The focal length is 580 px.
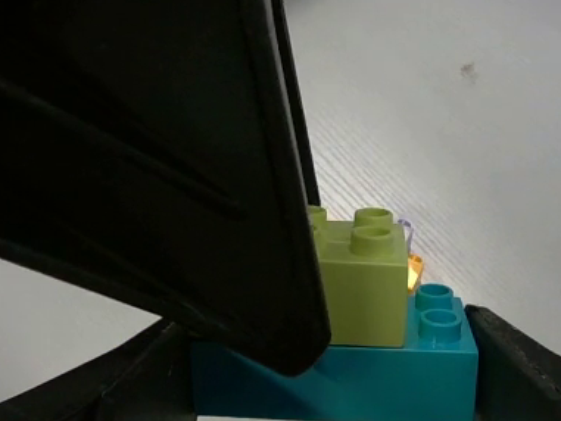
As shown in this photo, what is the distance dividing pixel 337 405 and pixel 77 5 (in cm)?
9.1

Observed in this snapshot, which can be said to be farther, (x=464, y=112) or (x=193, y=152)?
(x=464, y=112)

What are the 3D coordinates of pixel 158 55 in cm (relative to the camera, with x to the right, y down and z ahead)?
(-1.7, -2.2, 8.7)

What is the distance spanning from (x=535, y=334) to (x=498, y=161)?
12.7 cm

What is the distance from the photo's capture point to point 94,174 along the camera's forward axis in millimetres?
93

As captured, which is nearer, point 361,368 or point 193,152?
point 193,152

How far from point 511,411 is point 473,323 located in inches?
1.20

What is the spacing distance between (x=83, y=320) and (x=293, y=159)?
348 mm

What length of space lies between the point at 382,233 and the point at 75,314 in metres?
0.330

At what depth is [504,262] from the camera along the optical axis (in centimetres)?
37.5

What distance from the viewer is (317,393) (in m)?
0.124

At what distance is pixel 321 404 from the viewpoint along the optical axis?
4.88 inches

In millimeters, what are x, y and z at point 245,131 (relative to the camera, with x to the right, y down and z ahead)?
(-5, -12, 91)

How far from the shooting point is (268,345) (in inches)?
4.23

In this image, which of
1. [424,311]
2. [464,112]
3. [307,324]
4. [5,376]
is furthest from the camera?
[464,112]

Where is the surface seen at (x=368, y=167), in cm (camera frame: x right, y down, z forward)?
(6.5, -3.1, 42.0)

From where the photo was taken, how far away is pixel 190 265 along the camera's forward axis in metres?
0.101

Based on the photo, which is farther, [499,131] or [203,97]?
[499,131]

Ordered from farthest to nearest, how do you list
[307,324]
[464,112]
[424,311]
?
[464,112] > [424,311] > [307,324]

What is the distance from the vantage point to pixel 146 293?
3.96 inches

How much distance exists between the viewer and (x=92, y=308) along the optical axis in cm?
40.6

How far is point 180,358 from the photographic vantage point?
124 mm

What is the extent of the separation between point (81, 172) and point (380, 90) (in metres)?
0.380
